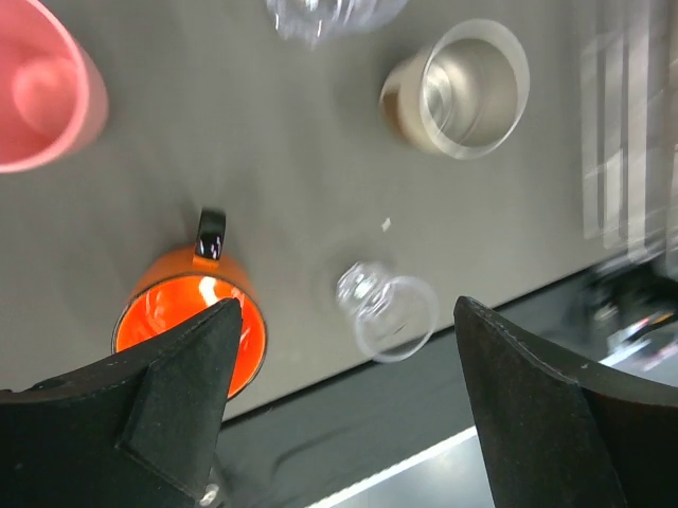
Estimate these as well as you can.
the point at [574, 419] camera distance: 6.9 cm.
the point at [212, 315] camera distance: 12.2 cm.
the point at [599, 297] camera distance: 44.3 cm.
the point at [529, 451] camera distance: 8.7 cm.
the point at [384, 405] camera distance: 39.6 cm.
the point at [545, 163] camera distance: 38.8 cm.
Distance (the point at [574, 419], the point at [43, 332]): 34.0 cm.
